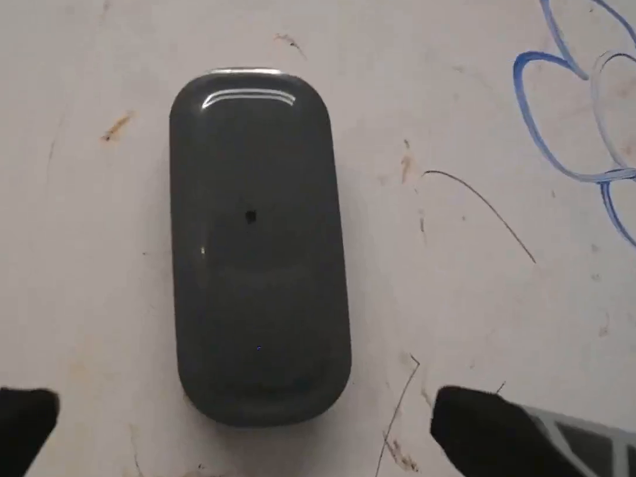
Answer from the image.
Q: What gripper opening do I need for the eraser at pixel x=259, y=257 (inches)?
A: 2.4 in
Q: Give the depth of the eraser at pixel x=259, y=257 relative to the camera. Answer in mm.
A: 195 mm
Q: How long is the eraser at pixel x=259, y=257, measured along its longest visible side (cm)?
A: 12.8 cm
